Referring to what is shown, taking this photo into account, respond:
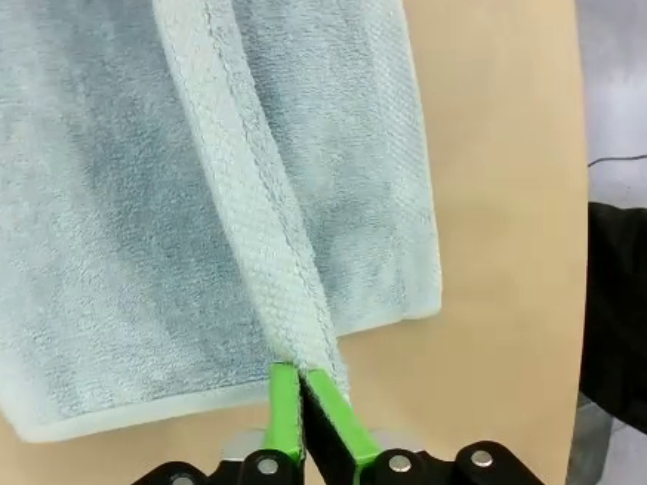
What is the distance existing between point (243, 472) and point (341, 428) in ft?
0.095

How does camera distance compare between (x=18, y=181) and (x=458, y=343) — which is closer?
(x=18, y=181)

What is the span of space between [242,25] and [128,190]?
73mm

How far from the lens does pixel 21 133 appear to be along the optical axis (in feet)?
0.543

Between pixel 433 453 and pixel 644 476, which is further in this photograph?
pixel 644 476

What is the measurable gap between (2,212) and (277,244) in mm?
104

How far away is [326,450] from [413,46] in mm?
162

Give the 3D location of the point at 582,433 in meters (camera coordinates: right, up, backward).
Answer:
(0.521, -0.382, -0.941)

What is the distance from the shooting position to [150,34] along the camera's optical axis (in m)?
0.174

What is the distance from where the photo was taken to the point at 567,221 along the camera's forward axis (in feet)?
0.825

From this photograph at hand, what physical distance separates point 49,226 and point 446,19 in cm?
18.0

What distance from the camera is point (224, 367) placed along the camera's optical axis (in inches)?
7.82

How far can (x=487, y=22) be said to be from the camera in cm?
22.0

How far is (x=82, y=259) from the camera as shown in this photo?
178 mm

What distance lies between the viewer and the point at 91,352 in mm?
184

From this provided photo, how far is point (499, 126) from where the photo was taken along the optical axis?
0.229 metres

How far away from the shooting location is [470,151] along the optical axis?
226mm

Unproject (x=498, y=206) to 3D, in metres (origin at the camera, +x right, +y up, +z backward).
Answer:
(0.079, 0.017, -0.235)

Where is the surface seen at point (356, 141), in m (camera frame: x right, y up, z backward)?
(0.013, 0.040, -0.207)

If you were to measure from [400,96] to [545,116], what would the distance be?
0.080 m

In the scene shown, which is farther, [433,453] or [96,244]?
[433,453]

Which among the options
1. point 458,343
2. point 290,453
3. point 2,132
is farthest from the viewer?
point 458,343

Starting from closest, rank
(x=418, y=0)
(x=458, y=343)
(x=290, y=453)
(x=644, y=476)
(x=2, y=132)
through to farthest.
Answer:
(x=290, y=453)
(x=2, y=132)
(x=418, y=0)
(x=458, y=343)
(x=644, y=476)
